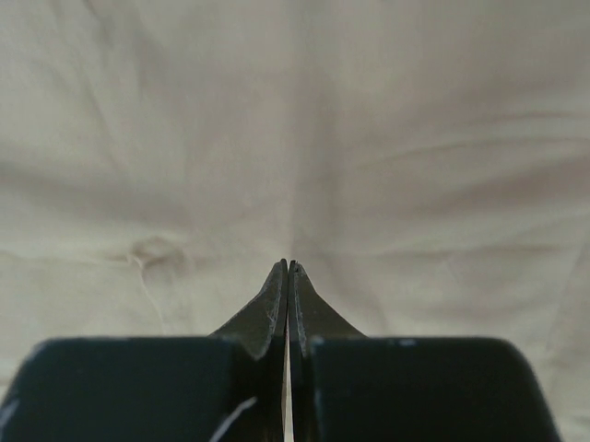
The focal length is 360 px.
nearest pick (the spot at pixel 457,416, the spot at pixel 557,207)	The spot at pixel 457,416.
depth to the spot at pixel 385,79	15.0 centimetres.
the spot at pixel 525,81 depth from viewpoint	14.9 centimetres.
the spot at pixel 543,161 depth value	15.9 centimetres.
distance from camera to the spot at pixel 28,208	16.9 centimetres.
